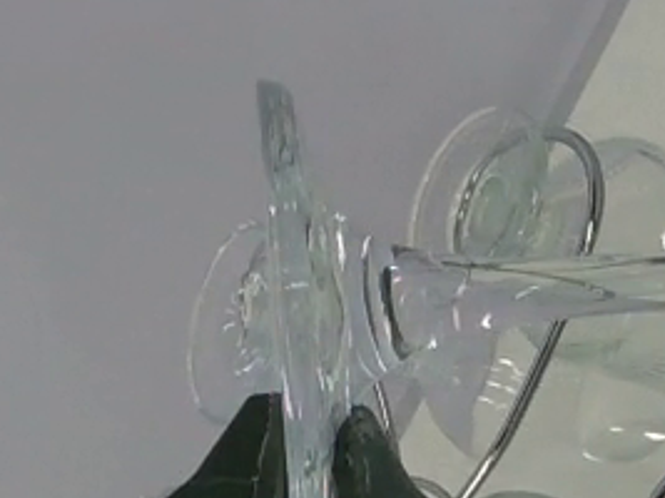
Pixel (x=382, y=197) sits 28 in from the camera.
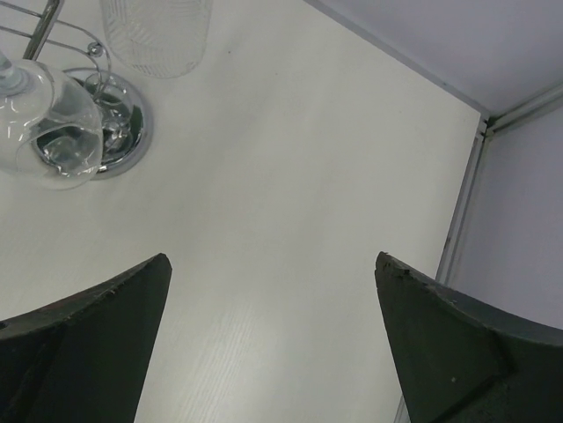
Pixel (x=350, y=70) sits 22 in from the camera.
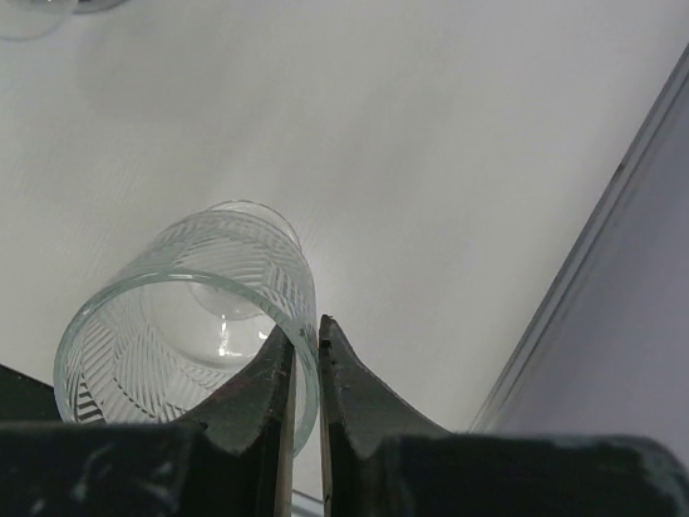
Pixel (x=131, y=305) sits 6 in from the camera.
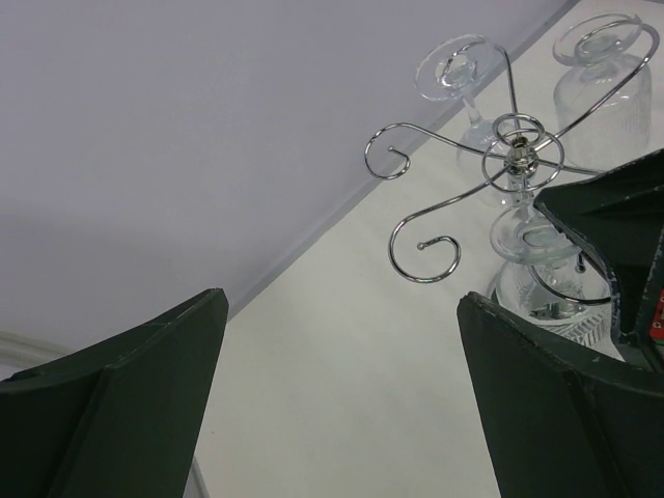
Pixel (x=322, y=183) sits 29 in from the camera.
